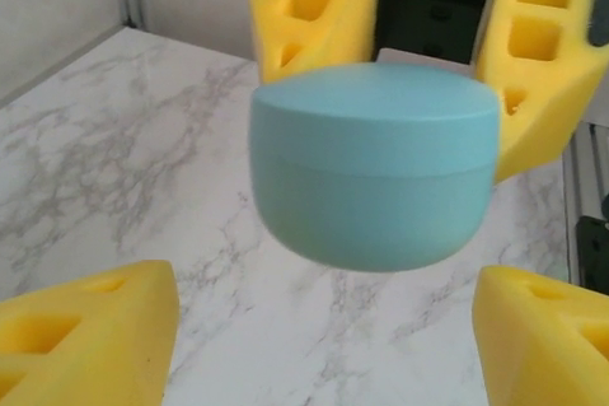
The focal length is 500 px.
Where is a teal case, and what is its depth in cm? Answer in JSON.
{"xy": [373, 155], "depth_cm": 6.3}
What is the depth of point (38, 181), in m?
0.542
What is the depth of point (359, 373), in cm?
41.0
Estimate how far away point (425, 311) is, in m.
0.462
